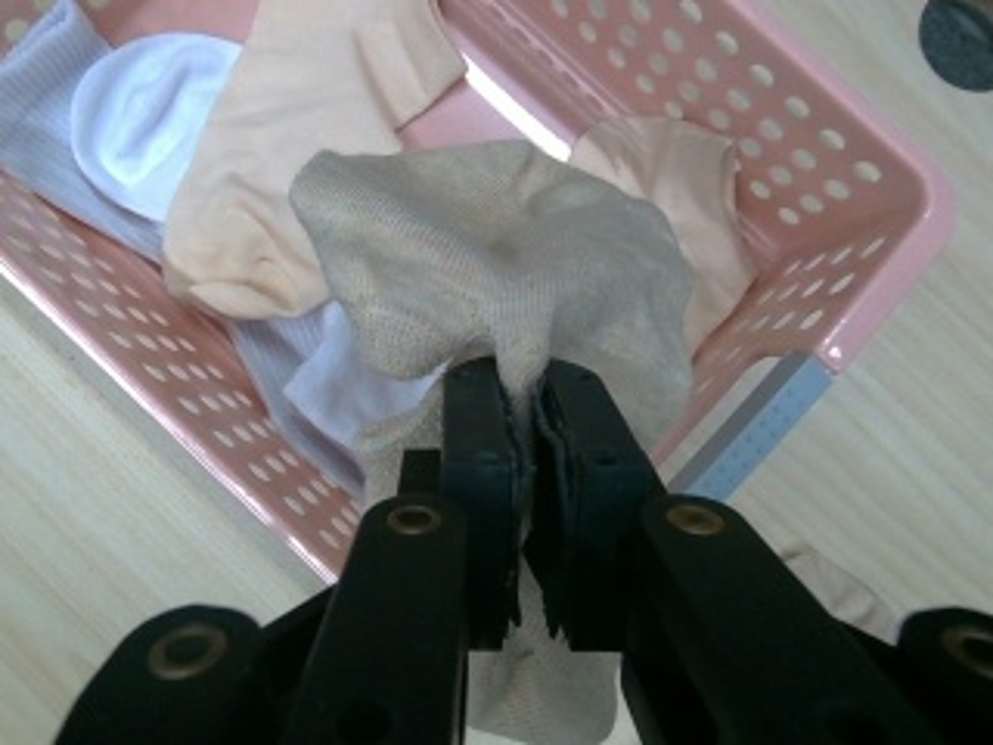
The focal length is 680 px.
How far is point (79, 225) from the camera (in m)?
0.275
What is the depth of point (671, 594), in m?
0.063
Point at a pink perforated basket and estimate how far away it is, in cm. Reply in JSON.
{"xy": [845, 197], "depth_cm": 22.7}
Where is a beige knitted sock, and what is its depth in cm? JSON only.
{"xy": [659, 156], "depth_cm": 26.0}
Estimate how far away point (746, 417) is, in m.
0.200
